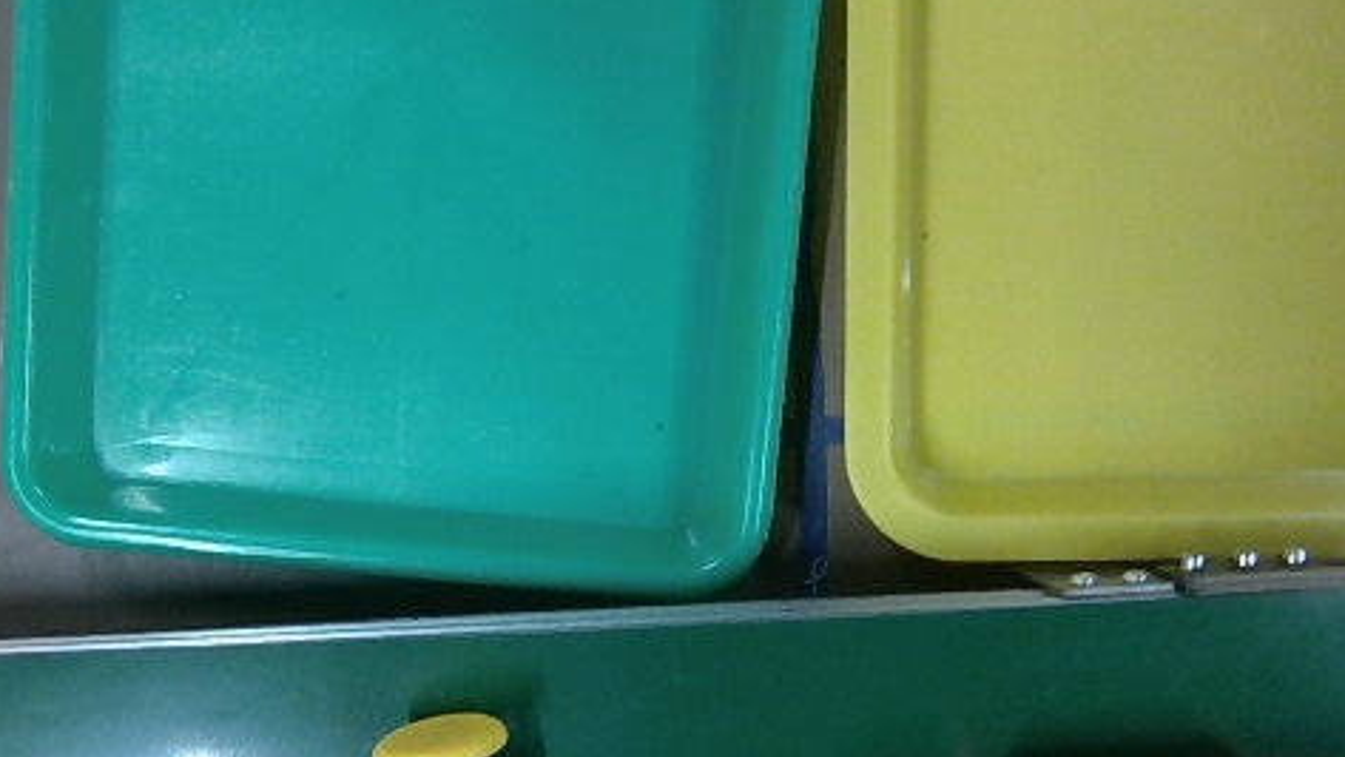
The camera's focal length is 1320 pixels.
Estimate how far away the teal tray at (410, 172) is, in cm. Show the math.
True size ≈ 24.9 cm
Opposite edges: (13, 195), (794, 236)
Size in pixels = sqrt((794 - 13)^2 + (236 - 195)^2) = 782 px
Depth = focal length * true size / size in pixels = 1320 * 24.9 / 782 = 42.0 cm
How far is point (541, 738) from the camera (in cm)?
38.8
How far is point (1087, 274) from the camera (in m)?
0.43
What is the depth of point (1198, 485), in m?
0.43
